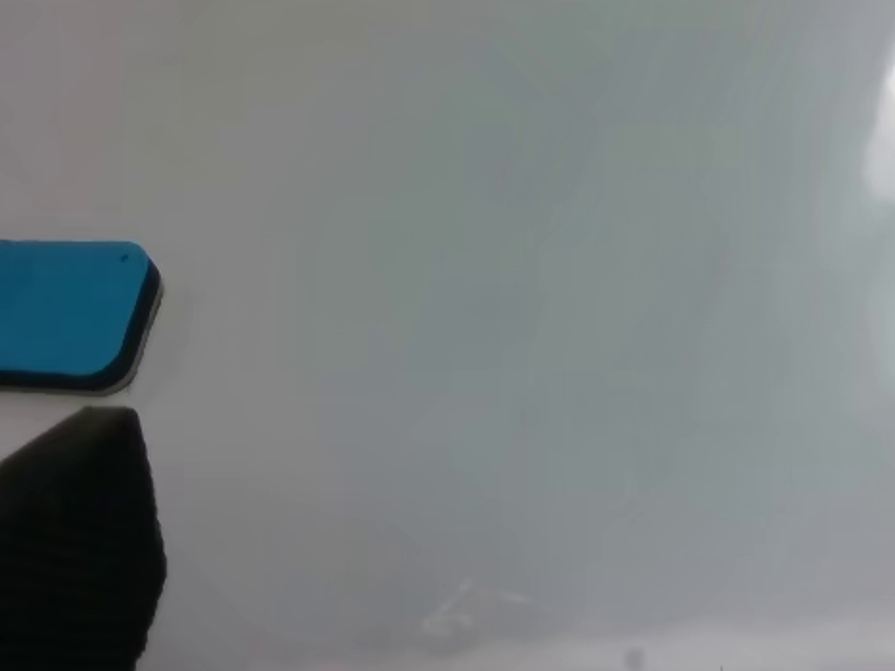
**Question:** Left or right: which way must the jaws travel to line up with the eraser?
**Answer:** Left

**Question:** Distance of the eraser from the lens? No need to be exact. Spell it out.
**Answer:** Four hundred fifteen millimetres

